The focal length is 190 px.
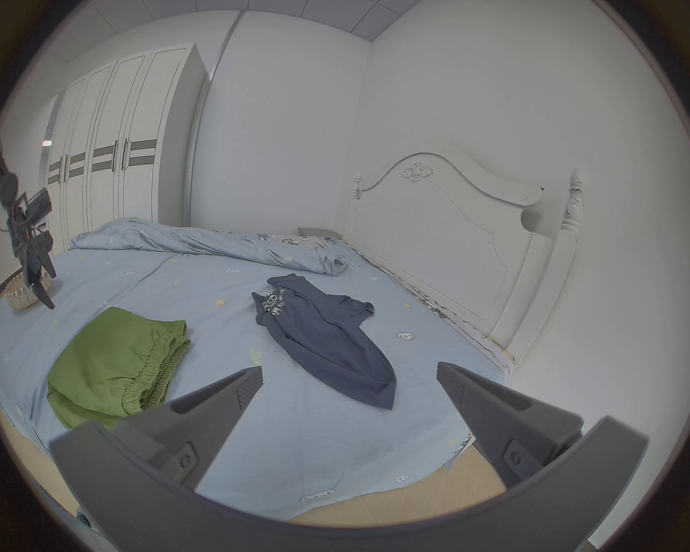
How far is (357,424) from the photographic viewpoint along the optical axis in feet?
0.79

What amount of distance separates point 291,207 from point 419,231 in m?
1.43

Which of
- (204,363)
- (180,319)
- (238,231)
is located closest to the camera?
(204,363)

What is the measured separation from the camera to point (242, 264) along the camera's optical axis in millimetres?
727

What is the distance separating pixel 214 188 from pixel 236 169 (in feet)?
0.93

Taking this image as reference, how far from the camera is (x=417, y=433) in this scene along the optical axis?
0.23 m

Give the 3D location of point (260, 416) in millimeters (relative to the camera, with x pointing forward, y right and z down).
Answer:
(220, -124, 205)

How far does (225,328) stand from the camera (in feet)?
1.22

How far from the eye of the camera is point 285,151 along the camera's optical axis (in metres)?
1.57

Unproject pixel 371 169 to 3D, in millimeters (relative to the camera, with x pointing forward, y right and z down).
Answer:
(1307, 200, -818)

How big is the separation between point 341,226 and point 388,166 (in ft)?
2.79

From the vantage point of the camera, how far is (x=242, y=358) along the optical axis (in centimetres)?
31.2

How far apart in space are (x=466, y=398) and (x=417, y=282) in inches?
32.91

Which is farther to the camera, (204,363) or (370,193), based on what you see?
(370,193)

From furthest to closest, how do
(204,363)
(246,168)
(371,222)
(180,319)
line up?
(246,168)
(371,222)
(180,319)
(204,363)

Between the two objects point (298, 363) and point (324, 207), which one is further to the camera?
point (324, 207)

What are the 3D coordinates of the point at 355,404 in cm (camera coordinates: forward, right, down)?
(27.5, 1.8, 21.4)

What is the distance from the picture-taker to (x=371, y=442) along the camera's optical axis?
214 mm

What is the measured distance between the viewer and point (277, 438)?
0.641 feet

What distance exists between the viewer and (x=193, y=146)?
3.917 ft

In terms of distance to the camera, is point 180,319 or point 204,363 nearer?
point 204,363

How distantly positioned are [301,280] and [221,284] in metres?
0.27

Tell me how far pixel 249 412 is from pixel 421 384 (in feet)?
1.05
